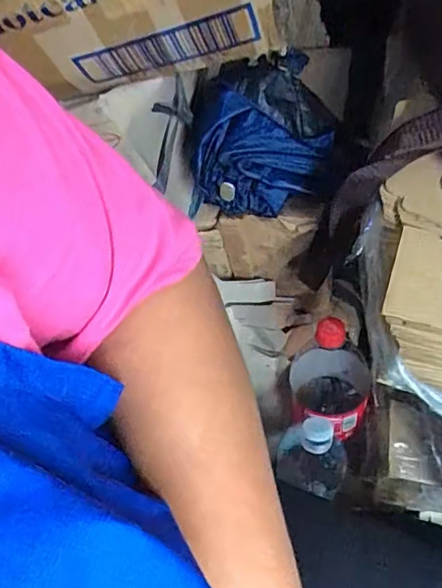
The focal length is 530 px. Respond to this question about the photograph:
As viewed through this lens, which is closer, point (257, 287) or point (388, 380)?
point (388, 380)

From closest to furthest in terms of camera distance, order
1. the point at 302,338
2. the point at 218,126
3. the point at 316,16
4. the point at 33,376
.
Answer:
the point at 33,376 < the point at 218,126 < the point at 302,338 < the point at 316,16

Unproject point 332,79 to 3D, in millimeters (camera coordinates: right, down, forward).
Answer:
(160, -308, 756)

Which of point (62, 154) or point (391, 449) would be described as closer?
point (62, 154)

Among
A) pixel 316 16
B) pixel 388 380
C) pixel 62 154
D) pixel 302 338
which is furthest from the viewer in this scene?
pixel 316 16

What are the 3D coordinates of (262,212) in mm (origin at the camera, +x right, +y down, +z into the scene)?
(42, -83, 538)

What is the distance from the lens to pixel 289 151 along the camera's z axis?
0.520 m

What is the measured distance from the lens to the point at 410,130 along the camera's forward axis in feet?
1.455

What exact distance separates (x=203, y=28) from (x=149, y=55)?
2.18 inches

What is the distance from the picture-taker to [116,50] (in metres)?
0.449

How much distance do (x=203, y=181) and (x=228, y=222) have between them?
0.052 meters

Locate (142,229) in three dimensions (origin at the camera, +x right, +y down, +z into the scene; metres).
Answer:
(-0.037, -0.031, 0.252)

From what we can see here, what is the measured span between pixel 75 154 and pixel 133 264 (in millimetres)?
55

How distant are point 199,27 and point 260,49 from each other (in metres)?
0.059

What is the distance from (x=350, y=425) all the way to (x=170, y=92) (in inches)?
16.30

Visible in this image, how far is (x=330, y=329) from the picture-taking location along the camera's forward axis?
1.825 ft

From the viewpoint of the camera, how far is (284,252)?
57.8 centimetres

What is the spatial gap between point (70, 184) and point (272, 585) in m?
0.193

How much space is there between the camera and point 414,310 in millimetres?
370

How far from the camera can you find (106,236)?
23.6cm

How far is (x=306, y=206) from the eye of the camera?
0.529 m

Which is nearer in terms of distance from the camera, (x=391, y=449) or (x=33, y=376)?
(x=33, y=376)

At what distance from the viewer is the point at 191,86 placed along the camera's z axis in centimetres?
53.0
